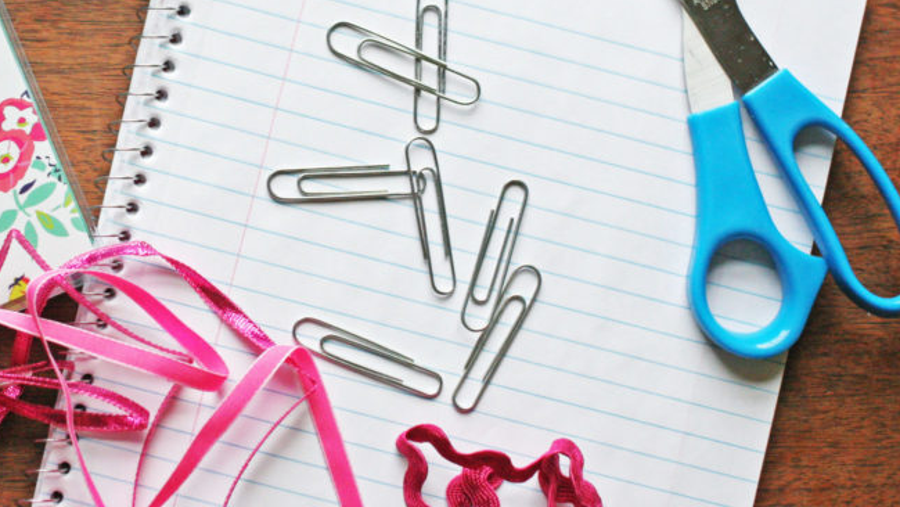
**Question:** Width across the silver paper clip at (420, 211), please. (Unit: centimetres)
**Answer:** ~1.0 cm

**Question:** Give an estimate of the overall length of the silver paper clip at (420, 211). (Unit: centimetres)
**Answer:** ~4.9 cm

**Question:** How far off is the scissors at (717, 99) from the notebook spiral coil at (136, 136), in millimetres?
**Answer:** ~176 mm

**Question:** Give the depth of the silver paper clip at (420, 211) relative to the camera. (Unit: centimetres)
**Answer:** ~39.3 cm

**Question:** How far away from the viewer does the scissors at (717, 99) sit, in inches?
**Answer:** ~15.4 in

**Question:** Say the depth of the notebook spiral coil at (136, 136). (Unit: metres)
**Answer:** ~0.394 m

